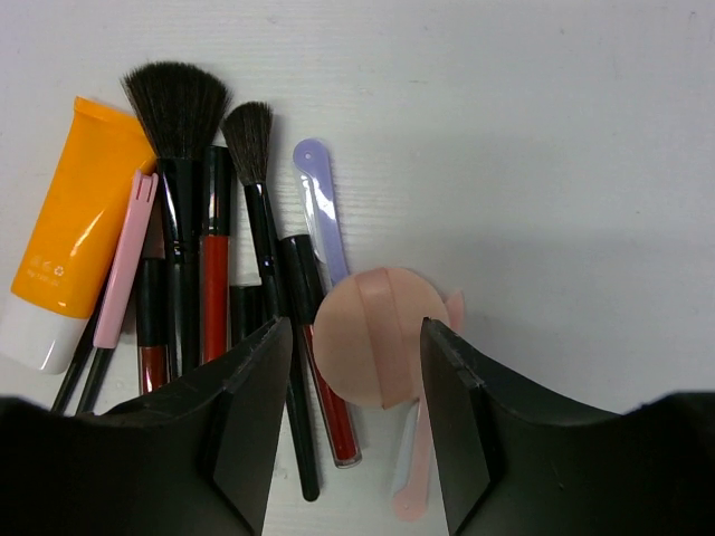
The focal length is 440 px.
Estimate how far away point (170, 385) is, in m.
0.088
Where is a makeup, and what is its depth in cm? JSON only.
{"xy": [65, 262], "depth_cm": 18.3}
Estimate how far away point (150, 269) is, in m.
0.188
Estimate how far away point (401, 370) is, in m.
0.180
